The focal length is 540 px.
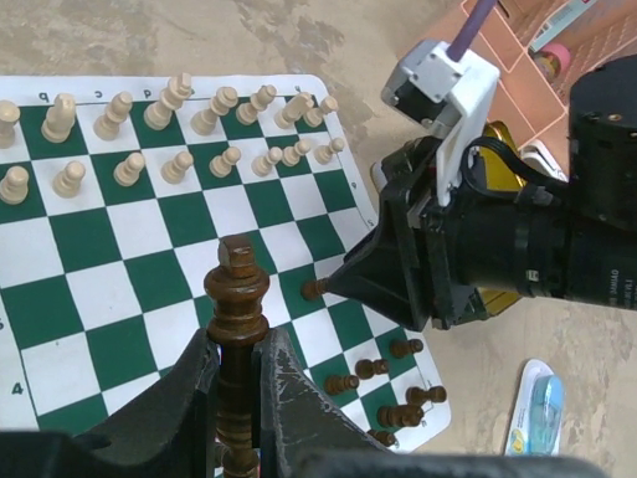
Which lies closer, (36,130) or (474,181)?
(474,181)

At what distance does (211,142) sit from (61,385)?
0.206 m

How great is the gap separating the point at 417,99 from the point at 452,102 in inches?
0.64

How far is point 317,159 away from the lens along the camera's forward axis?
47.0 cm

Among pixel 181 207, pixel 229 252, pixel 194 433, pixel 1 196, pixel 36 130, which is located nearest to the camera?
pixel 194 433

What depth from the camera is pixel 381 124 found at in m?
0.545

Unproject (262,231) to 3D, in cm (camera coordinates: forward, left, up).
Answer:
(40.8, 4.4, 0.6)

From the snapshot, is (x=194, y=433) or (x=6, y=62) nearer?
(x=194, y=433)

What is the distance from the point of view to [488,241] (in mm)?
289

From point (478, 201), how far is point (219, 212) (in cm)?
18.4

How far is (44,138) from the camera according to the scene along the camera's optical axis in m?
0.324

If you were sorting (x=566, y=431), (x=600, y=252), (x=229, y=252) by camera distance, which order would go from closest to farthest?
1. (x=229, y=252)
2. (x=600, y=252)
3. (x=566, y=431)

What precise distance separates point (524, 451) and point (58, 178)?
47.2 centimetres

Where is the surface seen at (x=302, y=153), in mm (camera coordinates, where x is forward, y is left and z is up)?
(434, 14, 69)

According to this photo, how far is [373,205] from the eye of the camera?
500mm

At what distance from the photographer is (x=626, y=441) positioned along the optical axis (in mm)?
639

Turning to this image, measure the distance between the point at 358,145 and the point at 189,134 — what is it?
0.585 ft

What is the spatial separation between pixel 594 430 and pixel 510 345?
15.4cm

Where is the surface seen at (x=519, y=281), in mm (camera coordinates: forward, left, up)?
(288, -105, -22)

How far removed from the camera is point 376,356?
1.448 ft

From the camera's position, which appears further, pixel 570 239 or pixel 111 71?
pixel 111 71

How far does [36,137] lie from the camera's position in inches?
12.66

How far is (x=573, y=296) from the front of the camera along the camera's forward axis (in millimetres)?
279
